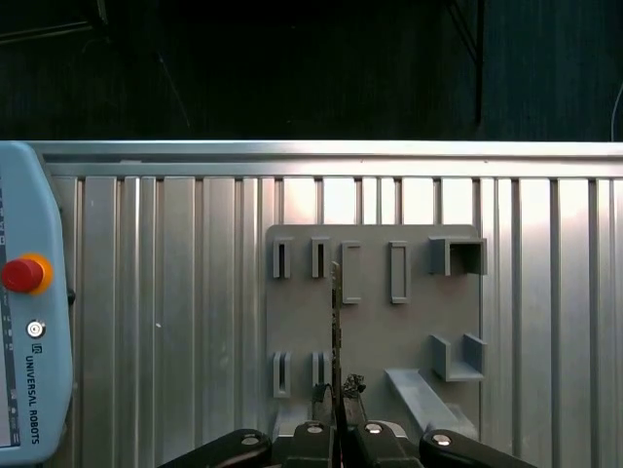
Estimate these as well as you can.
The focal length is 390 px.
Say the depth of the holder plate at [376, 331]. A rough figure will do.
0.38 m
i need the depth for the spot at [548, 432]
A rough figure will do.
0.38 m
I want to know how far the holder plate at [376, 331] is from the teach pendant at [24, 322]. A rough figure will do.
0.32 m
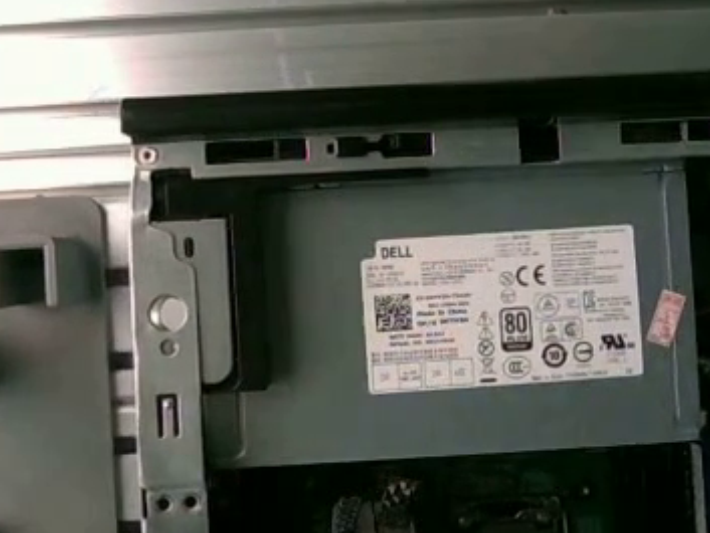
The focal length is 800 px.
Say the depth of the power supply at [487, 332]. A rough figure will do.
0.22 m
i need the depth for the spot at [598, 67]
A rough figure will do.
0.38 m
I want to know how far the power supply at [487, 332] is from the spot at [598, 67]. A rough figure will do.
0.21 m
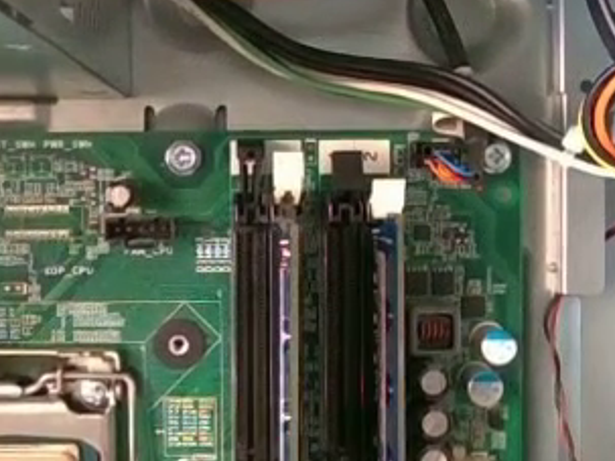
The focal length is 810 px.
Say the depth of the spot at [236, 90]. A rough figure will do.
0.19 m
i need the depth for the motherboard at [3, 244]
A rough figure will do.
0.18 m
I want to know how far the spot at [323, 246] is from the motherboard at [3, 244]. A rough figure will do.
0.07 m
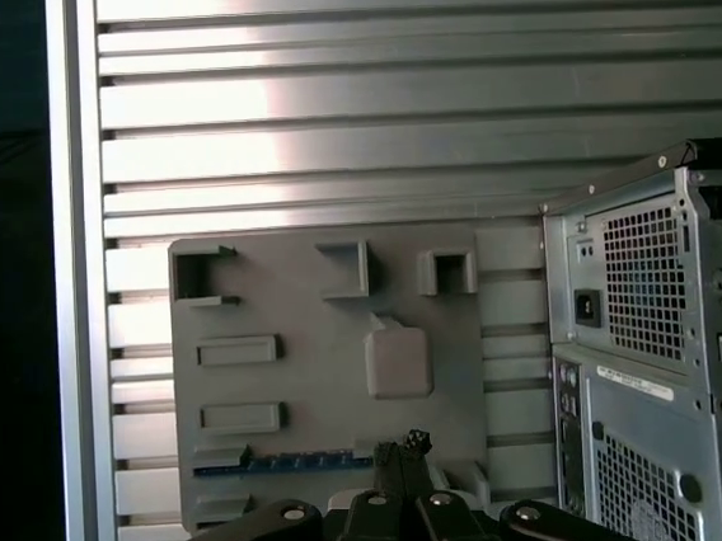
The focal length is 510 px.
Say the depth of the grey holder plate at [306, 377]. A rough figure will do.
0.36 m
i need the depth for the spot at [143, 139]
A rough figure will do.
0.37 m
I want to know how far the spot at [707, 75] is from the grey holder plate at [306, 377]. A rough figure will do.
0.37 m
